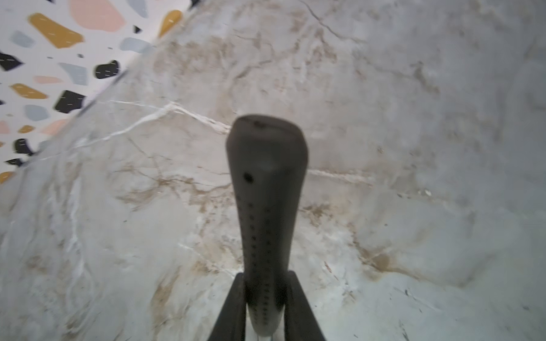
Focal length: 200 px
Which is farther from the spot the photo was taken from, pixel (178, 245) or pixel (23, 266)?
Pixel (23, 266).
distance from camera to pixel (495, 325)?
Pixel (495, 325) sits about 0.143 meters away.
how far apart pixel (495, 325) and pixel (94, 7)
About 0.531 meters, straight-line.
